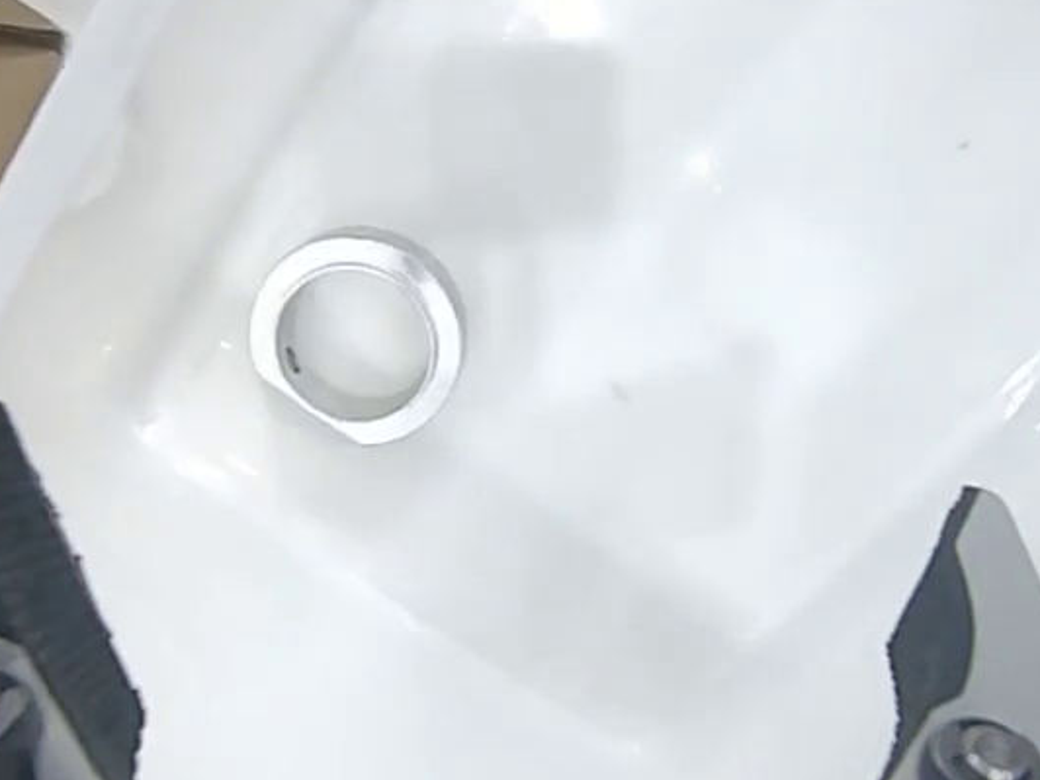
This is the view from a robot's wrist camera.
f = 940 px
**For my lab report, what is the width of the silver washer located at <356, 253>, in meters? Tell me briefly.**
The silver washer located at <356, 253> has a width of 0.049 m.

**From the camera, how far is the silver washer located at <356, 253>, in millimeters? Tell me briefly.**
From the viewpoint of this photo, the silver washer located at <356, 253> is 209 mm away.

